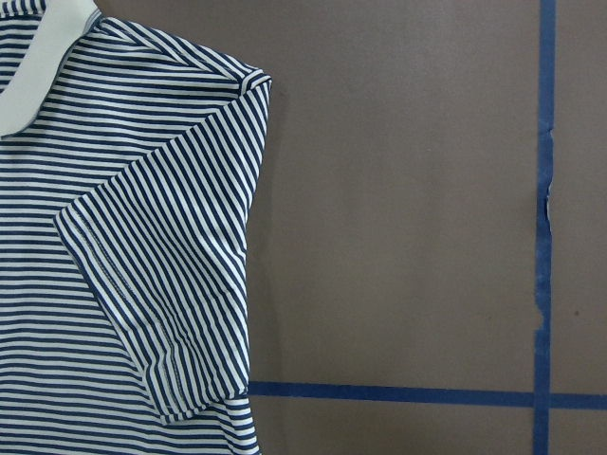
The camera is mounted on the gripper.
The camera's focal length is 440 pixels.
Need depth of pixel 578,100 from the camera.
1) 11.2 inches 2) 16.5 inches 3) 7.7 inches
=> 1)
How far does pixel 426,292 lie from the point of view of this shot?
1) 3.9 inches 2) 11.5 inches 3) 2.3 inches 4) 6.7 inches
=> 2)
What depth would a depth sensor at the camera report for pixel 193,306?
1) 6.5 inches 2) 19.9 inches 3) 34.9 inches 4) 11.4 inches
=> 4)
